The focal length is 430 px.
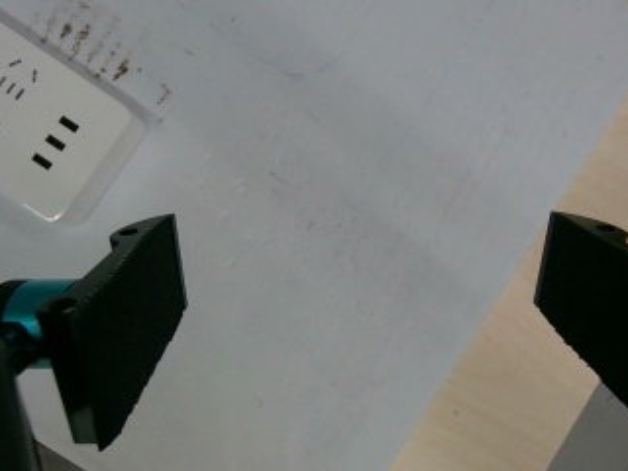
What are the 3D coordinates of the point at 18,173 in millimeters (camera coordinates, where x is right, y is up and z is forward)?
(-180, 38, 259)

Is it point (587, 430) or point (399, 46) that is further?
point (587, 430)

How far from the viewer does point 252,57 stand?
301mm

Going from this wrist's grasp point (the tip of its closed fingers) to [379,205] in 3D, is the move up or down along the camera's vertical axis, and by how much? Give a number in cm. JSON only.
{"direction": "up", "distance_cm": 2.8}

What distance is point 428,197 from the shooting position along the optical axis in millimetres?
310

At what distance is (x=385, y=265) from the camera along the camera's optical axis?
1.005 ft

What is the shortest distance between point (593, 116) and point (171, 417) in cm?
38.0

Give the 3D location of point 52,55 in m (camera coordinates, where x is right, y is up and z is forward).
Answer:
(-0.162, 0.111, 0.263)

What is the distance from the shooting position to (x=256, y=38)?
301mm

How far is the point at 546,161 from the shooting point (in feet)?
1.046

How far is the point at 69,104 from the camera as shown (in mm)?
262

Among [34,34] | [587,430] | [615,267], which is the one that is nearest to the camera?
[615,267]

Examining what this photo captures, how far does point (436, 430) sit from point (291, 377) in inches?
4.88

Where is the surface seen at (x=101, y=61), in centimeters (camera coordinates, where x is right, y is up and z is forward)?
(-14.6, 11.9, 29.2)

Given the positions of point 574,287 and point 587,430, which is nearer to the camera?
point 574,287

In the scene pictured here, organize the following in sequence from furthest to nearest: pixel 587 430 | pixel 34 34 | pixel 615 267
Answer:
1. pixel 587 430
2. pixel 34 34
3. pixel 615 267

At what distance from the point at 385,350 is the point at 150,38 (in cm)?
27.4

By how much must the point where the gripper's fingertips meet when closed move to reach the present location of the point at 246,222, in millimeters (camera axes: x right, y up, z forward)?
(-57, 15, 186)

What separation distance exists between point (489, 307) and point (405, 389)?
87mm

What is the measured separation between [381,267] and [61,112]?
231 mm

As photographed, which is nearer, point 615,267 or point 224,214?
point 615,267

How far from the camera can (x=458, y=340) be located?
0.310m

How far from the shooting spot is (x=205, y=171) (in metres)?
0.297

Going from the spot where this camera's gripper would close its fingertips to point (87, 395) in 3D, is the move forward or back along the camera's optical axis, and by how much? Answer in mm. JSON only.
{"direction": "back", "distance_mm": 47}

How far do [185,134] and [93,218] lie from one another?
0.085 meters

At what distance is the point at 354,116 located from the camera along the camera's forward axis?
1.006 feet

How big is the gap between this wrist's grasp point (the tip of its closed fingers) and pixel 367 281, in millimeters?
197
